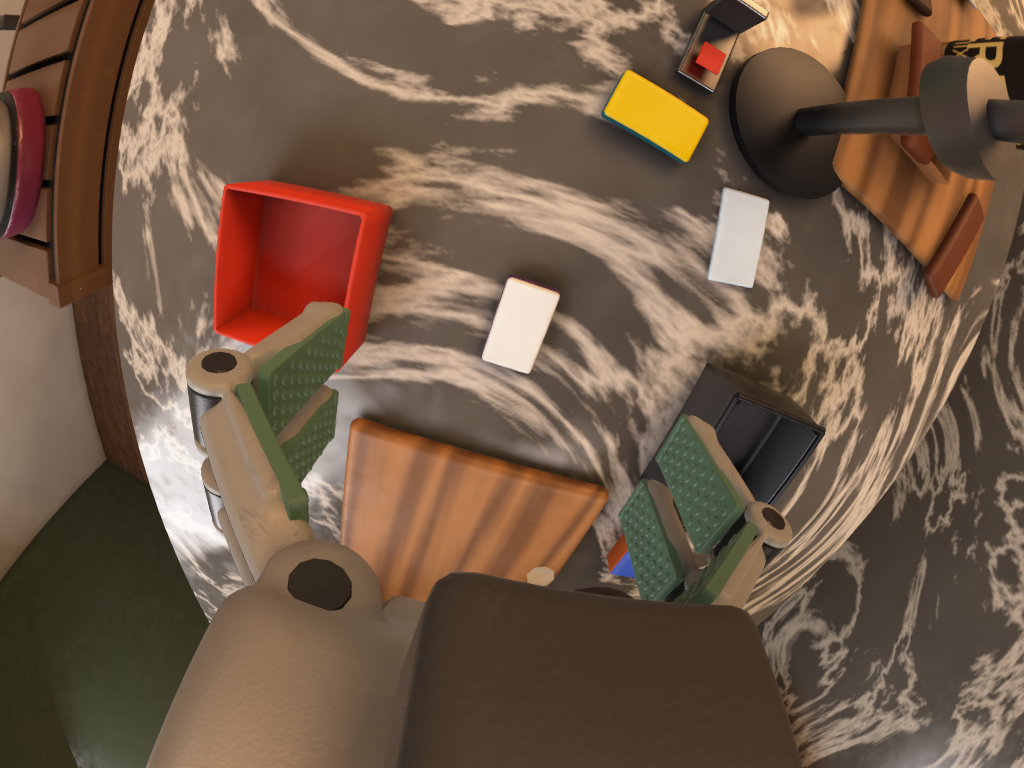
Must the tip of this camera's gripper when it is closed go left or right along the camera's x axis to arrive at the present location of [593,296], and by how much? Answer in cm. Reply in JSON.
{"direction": "right", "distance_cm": 5.7}

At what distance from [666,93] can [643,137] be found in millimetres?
33

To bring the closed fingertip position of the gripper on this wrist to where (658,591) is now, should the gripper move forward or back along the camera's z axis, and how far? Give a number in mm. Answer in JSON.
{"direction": "back", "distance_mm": 25}

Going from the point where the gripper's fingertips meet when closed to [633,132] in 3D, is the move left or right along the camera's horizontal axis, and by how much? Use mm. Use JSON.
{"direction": "right", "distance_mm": 75}

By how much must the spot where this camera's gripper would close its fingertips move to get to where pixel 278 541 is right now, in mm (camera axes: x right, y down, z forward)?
(-31, 9, -84)

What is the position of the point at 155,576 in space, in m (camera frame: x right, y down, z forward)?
(-1.660, 0.896, 1.233)

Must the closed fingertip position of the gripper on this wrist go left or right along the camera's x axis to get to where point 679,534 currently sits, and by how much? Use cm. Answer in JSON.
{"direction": "right", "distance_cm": 5.9}

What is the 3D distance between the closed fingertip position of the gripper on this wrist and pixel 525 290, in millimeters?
133

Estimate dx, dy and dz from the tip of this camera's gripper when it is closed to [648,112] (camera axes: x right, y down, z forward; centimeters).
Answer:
(8.3, -17.3, 5.7)

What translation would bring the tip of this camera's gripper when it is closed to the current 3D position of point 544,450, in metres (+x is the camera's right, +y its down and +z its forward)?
(0.029, 0.038, 0.184)

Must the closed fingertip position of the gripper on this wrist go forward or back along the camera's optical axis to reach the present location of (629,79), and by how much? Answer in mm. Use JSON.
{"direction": "forward", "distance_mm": 48}

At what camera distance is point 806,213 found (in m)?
0.223

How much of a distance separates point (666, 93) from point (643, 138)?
0.109ft

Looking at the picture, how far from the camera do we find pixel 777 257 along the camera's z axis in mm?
240

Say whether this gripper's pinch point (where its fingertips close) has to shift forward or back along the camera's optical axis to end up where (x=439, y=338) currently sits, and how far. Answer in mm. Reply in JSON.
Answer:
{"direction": "forward", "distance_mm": 142}

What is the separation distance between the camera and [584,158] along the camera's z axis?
21.9 cm

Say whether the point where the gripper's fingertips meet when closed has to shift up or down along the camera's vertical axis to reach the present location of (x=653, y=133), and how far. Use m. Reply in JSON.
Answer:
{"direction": "up", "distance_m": 0.161}

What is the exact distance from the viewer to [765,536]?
3.28 inches

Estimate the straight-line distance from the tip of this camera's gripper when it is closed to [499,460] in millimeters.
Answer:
187

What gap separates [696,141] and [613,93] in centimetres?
5.7
